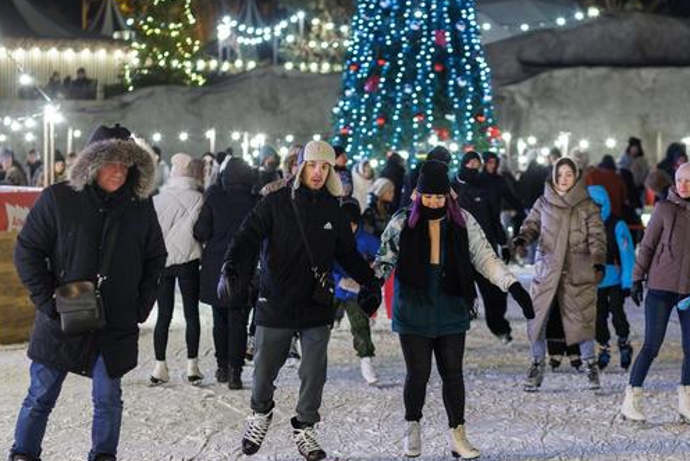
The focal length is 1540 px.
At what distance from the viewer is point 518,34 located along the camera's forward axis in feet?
134

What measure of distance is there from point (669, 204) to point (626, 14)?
2963cm

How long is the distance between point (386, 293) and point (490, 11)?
34229 mm

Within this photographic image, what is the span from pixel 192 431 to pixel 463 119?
1682cm

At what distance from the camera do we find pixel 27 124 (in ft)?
111

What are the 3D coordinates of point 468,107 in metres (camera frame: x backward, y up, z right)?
(-24.90, 1.98, 1.99)

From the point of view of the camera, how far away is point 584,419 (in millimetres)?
8945

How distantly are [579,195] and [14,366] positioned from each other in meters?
4.37

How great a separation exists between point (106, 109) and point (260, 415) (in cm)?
2988

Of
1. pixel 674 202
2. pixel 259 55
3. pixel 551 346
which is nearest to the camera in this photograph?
pixel 674 202

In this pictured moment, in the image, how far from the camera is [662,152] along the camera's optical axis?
1373 inches

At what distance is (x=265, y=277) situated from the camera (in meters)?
7.65

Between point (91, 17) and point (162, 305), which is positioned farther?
point (91, 17)

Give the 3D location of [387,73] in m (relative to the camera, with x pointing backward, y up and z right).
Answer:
(-24.92, 2.55, 0.69)

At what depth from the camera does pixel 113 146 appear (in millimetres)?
6484

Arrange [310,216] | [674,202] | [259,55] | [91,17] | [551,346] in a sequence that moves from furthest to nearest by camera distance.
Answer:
[91,17] → [259,55] → [551,346] → [674,202] → [310,216]

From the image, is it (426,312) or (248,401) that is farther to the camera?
(248,401)

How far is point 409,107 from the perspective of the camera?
24753 mm

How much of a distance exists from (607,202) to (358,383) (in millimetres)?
2245

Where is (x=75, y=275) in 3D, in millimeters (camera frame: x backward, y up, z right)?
(-6349, -183, -1106)

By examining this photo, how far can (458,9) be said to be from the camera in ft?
81.1

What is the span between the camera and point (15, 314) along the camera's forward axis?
12903 millimetres

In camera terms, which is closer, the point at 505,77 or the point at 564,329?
the point at 564,329
